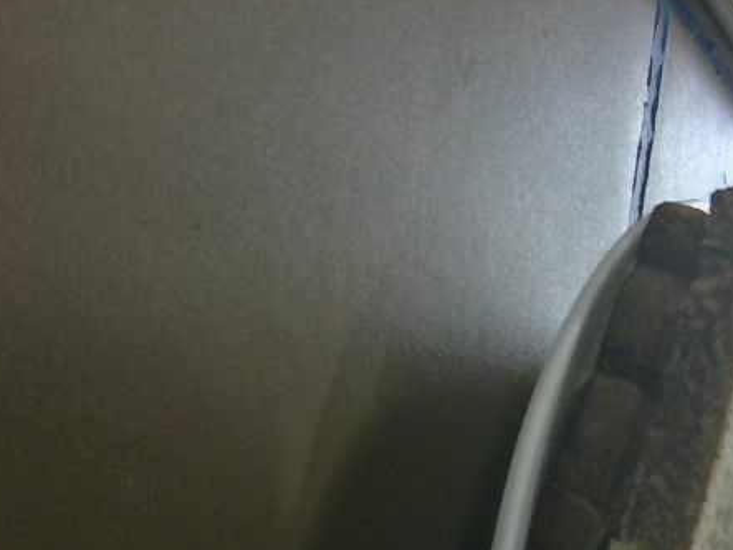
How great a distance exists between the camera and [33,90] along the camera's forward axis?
103mm

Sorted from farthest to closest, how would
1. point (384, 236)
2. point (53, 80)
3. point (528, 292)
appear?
point (528, 292), point (384, 236), point (53, 80)

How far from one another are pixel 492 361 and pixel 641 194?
0.096 metres

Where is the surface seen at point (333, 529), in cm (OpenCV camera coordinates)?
(-0.6, 4.7, 14.4)

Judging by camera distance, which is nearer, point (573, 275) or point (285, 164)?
point (285, 164)

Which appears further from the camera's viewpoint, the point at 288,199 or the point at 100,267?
the point at 288,199

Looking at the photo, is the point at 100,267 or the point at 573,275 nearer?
the point at 100,267

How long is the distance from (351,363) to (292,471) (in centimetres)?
2.2

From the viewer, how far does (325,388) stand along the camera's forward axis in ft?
0.464

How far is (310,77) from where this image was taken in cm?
13.8

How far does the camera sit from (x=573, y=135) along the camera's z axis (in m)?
0.207

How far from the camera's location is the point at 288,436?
0.135 meters

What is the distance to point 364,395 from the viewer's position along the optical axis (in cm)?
14.9

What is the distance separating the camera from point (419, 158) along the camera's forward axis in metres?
0.160

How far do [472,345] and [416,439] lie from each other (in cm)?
2.7

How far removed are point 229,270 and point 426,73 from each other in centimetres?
6.5

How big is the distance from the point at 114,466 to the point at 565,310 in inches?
5.10

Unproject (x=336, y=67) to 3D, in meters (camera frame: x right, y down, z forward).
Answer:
(-0.005, -0.038, 0.142)

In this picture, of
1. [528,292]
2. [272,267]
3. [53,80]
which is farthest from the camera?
[528,292]

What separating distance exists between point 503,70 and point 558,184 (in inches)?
1.45

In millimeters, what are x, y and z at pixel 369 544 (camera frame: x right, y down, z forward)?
(1, 52, 151)

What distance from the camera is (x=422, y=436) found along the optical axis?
0.162m

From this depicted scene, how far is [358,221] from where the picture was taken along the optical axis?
0.147 metres
